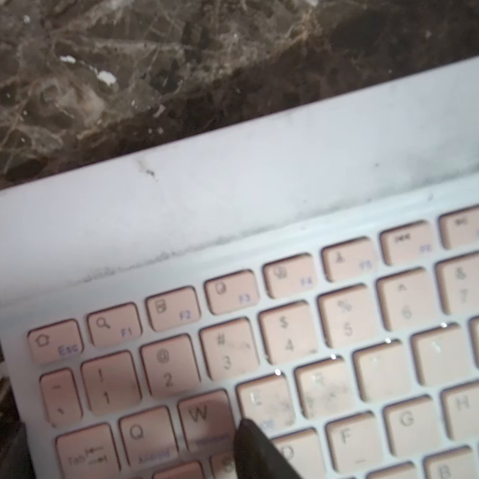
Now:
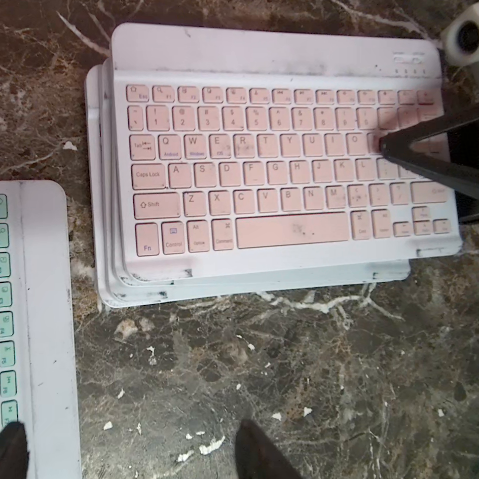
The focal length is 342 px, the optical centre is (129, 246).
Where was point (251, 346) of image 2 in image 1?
[103, 73]
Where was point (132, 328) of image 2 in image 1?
out of view
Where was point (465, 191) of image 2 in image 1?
out of view
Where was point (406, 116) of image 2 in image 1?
out of view
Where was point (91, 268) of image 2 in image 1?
out of view
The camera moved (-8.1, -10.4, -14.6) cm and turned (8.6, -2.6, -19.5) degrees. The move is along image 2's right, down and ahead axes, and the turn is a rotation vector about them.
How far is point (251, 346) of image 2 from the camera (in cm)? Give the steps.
In image 1: (103, 73)
Lens distortion: small, but non-square pixels can throw off triangulation
Estimated depth: about 25.9 cm
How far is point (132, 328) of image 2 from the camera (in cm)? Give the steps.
In image 1: out of view, so can't triangulate
Estimated depth: about 23.6 cm
